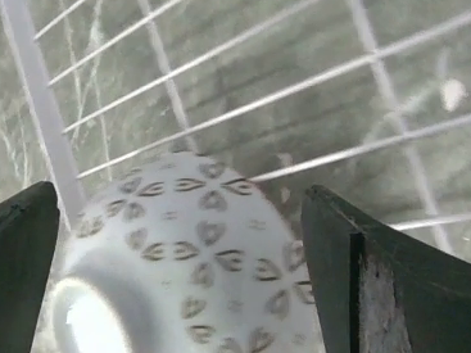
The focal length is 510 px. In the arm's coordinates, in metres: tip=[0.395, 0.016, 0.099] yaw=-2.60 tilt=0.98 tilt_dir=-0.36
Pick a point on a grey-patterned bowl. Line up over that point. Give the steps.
Grey-patterned bowl: at (190, 303)
Going straight down, the gripper lands at: (336, 146)
Offset right in the picture ≈ -0.005 m
Offset up in the picture ≈ -0.040 m
Picture right, in the arm's axes = (cos(yaw), sin(yaw)) = (cos(-2.60), sin(-2.60)) = (-0.857, -0.516)
Picture up, in the arm's axes = (-sin(yaw), cos(yaw)) = (0.516, -0.857)
Move = offset right × picture right + offset up × picture up = -0.005 × (-0.857, -0.516) + (-0.040) × (0.516, -0.857) = (-0.016, 0.037) m
Target = tip + move = (0.395, 0.016) + (-0.016, 0.037) = (0.379, 0.053) m
Distance to move = √((-0.016)² + 0.037²) = 0.040 m
Lined up before moving (within 0.02 m)? 0.040 ≥ 0.02, so no
